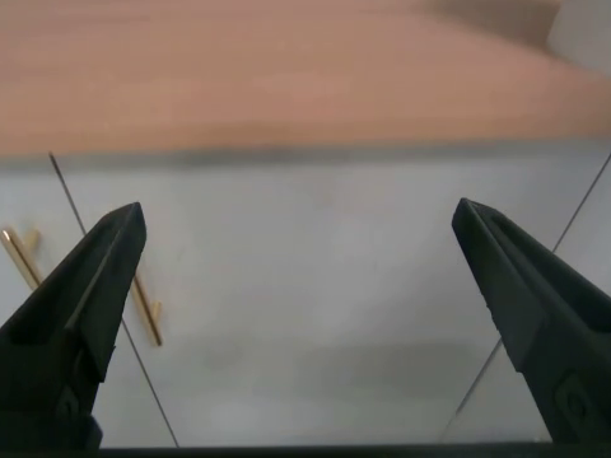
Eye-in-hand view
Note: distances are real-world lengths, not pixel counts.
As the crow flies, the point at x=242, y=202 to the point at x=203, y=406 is 37 cm.
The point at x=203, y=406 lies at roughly 56 cm from the camera.
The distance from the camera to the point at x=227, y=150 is 27 cm.
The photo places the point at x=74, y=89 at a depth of 29 cm.
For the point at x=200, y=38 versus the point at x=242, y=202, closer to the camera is the point at x=242, y=202.
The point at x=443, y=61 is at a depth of 35 cm.
